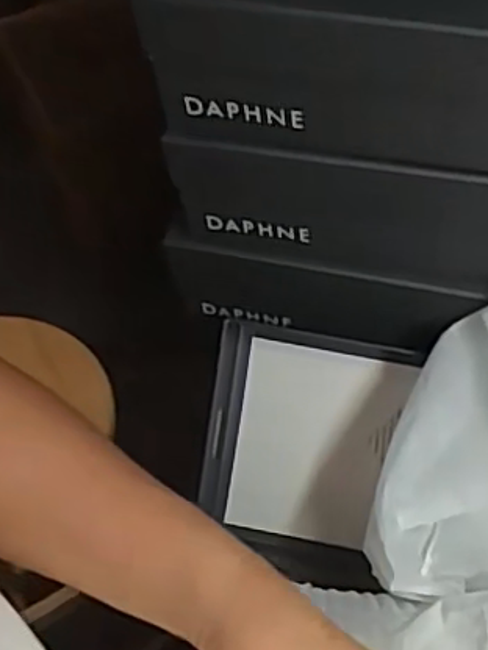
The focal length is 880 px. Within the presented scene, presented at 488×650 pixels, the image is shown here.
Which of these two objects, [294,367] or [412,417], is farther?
[294,367]

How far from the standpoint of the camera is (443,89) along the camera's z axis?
480mm

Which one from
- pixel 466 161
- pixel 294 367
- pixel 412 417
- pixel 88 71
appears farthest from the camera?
pixel 88 71

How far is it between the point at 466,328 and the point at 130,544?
301mm

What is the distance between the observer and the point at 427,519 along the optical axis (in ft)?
1.833

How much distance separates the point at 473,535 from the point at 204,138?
0.333m

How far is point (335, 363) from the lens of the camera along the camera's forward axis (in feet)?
2.261

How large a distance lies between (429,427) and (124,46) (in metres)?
1.150

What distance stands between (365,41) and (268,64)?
2.35 inches

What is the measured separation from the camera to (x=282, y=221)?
602mm

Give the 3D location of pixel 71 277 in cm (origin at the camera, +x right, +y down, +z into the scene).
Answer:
(-31.6, -8.4, 171.0)

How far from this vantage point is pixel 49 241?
1.692m

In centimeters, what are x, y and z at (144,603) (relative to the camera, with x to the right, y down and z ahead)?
(-4.4, 12.5, 39.2)

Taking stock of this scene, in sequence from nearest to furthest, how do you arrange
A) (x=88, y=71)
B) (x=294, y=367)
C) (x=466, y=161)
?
(x=466, y=161)
(x=294, y=367)
(x=88, y=71)

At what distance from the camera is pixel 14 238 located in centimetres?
169.1

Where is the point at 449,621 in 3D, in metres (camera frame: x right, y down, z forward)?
(0.129, 0.186, 0.528)

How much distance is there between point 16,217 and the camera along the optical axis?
5.524 ft

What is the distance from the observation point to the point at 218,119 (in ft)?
1.798

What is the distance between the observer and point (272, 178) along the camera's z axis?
0.570 m

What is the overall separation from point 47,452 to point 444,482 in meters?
0.266

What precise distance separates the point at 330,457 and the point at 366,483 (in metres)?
0.036

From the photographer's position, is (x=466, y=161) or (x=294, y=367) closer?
(x=466, y=161)
